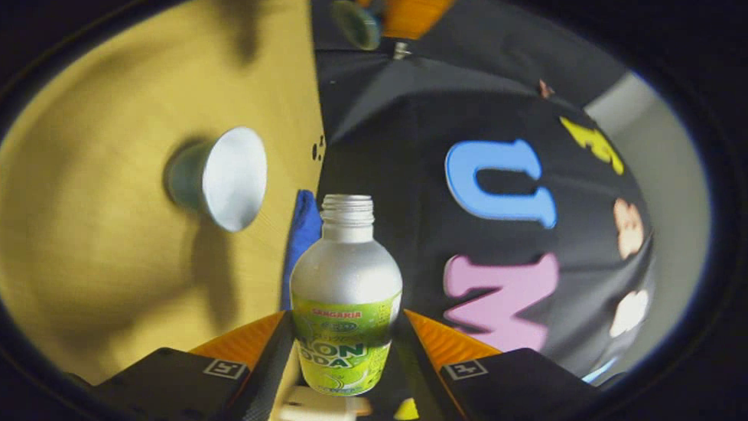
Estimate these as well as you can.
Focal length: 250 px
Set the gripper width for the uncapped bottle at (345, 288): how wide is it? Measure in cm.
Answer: 5.6
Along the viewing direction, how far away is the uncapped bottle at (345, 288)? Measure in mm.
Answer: 113
